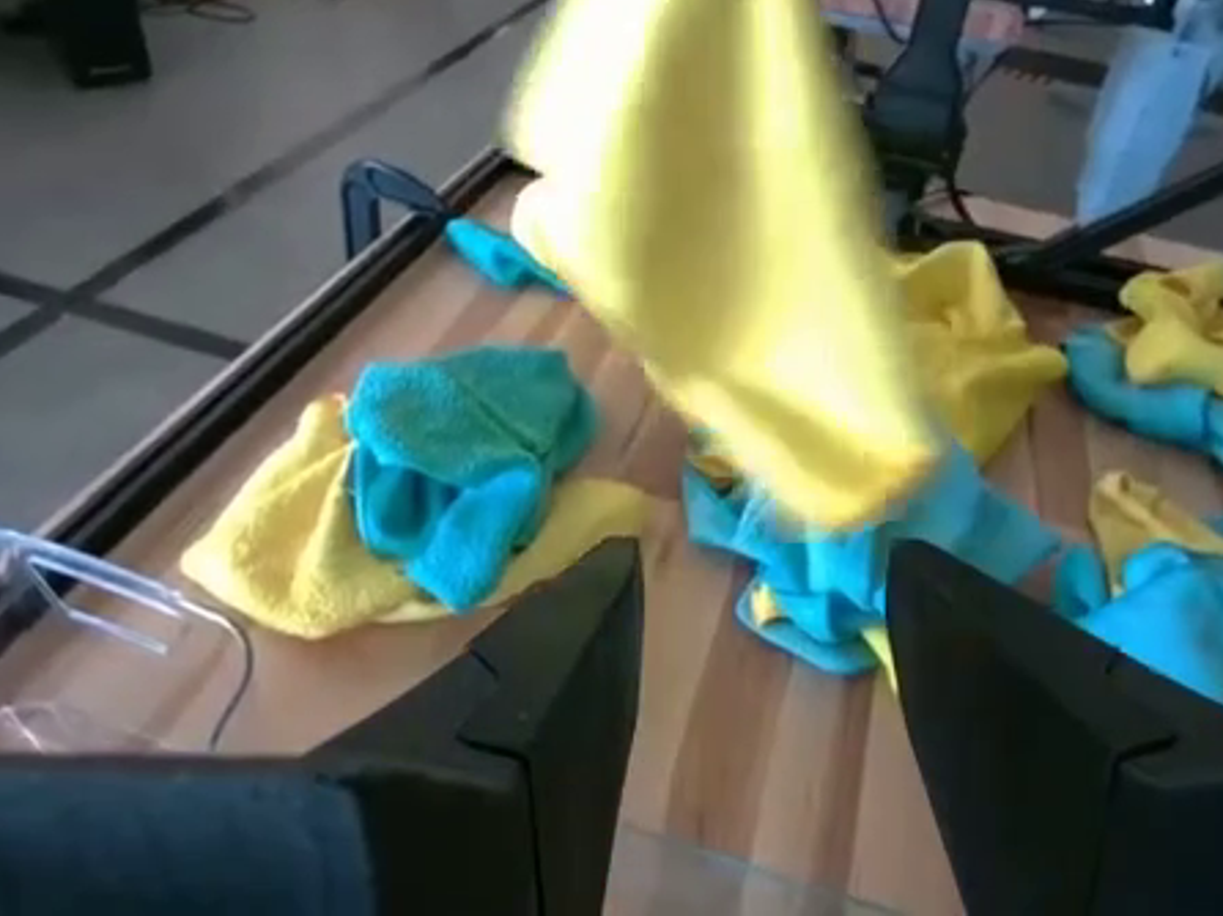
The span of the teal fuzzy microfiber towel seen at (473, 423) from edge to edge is 117 mm.
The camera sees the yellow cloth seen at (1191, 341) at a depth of 635 mm.
